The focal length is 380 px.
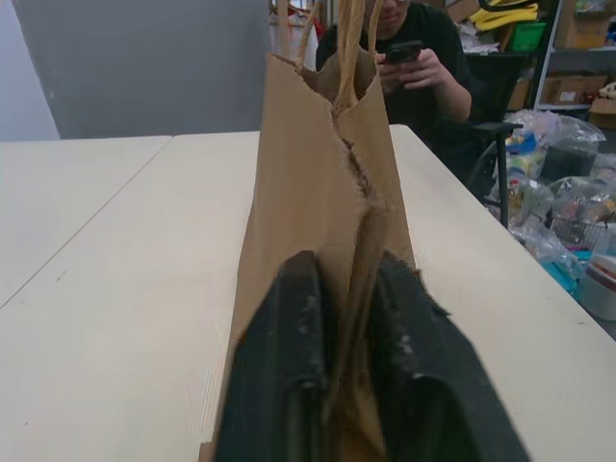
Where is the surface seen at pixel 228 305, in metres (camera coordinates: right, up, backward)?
(-0.053, -0.049, -0.255)

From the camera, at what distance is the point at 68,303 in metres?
0.264

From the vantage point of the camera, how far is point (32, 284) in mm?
285

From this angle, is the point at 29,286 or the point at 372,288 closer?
the point at 372,288

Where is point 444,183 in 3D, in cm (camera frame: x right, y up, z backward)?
(15.4, 5.6, -43.1)

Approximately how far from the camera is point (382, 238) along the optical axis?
2.72 inches

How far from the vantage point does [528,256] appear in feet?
0.980

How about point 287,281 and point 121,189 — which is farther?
point 121,189

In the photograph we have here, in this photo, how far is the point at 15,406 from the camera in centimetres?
19.5

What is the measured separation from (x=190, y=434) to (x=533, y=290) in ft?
0.770

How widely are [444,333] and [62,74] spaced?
1.027m

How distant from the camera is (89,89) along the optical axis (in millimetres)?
860

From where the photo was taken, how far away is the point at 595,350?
21.4cm

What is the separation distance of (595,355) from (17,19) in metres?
1.079

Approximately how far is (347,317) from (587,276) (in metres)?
1.190

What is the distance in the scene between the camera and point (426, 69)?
853 millimetres
